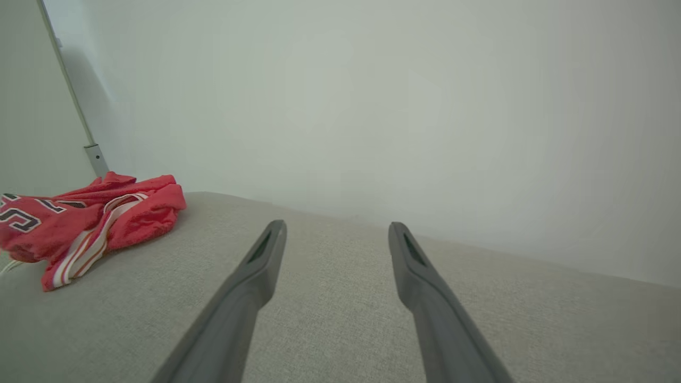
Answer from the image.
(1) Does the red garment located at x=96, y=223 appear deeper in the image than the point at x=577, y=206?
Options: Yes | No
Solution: No
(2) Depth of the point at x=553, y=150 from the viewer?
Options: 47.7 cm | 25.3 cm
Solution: 47.7 cm
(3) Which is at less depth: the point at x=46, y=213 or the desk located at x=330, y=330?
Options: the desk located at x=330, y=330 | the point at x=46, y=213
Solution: the desk located at x=330, y=330
